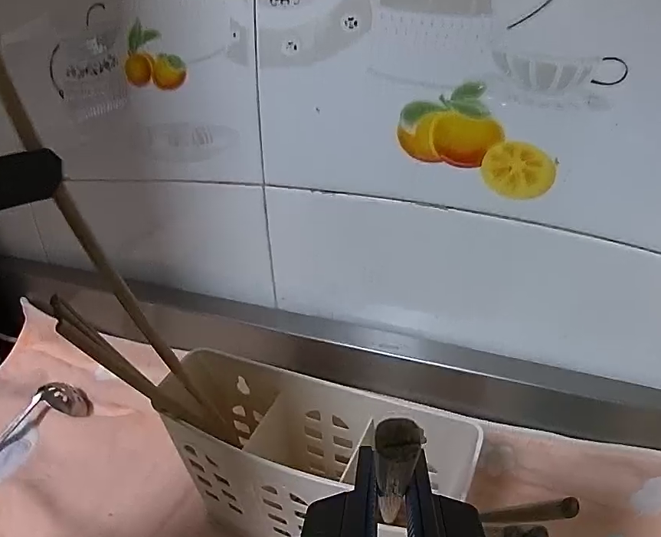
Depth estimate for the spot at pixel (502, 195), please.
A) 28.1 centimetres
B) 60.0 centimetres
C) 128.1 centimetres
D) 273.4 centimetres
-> A
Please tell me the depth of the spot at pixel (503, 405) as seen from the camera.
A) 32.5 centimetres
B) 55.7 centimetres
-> A
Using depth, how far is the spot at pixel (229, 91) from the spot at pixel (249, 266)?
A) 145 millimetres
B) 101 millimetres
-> A
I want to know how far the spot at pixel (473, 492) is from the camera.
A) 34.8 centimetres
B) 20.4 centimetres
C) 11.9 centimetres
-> A
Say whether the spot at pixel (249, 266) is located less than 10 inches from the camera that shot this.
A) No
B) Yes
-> A
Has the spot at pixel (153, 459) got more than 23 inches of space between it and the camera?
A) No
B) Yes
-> A
